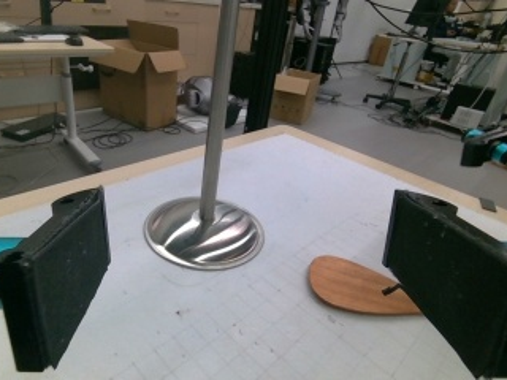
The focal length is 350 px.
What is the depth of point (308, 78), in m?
2.95
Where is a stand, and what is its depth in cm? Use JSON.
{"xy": [385, 98], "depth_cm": 357.8}
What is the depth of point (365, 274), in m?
0.38
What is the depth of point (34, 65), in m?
2.05
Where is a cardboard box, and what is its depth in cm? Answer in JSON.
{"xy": [146, 60], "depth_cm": 216.9}
